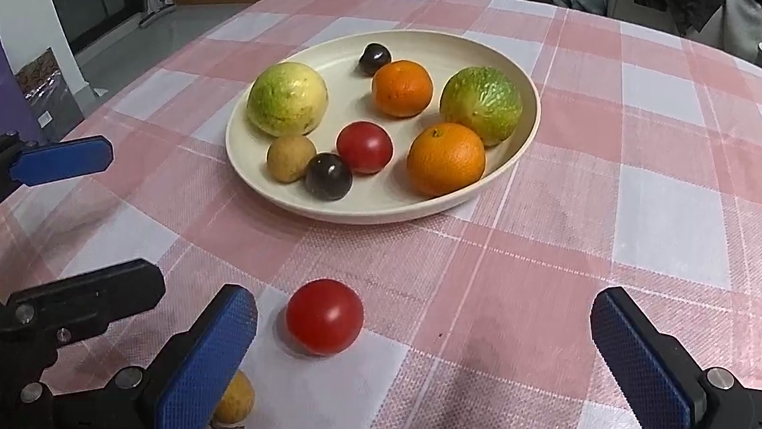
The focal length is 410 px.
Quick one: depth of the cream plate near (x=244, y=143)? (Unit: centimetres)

I'd say 23.7 centimetres.

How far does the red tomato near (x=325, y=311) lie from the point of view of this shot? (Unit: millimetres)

It's about 146 millimetres away.

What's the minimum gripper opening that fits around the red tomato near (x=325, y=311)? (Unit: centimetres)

Around 2.9 centimetres, I'd say.

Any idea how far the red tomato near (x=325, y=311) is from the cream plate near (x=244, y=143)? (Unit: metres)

I get 0.138 metres.

